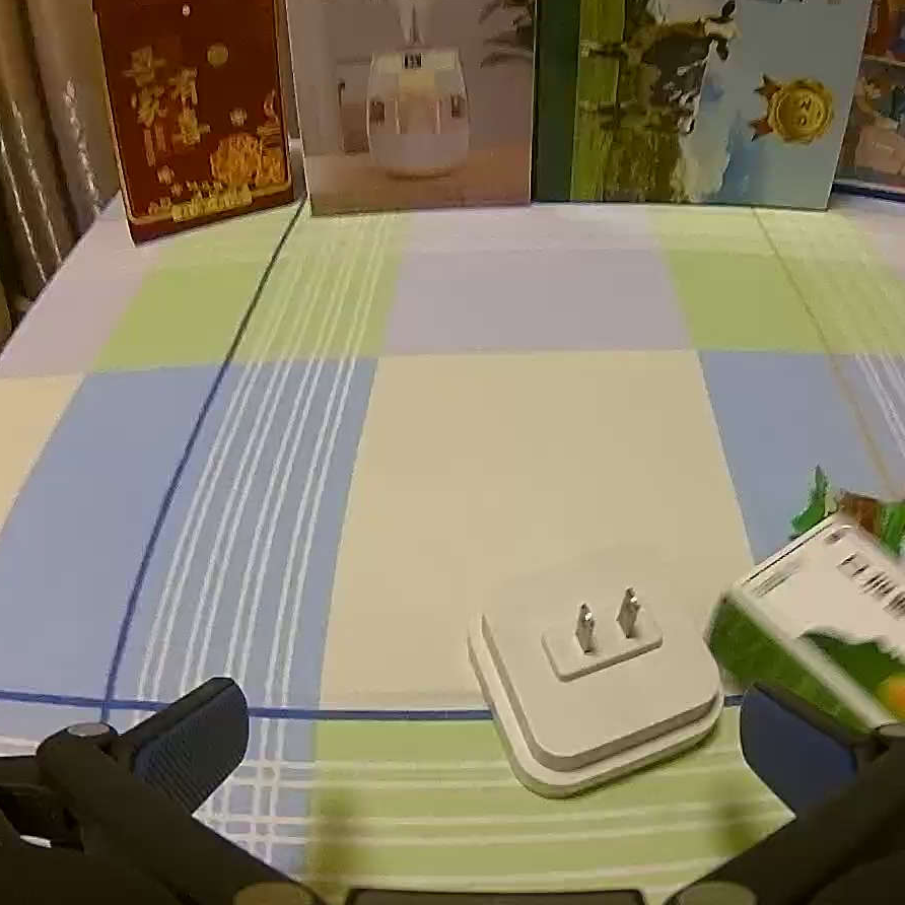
Prompt: To push the white plug adapter out of the shot without it ever being centred, should the camera turn right or left?
Response: Left

Prompt: If the right half of the photo were blacked out, could you still see the white plug adapter?
Response: No

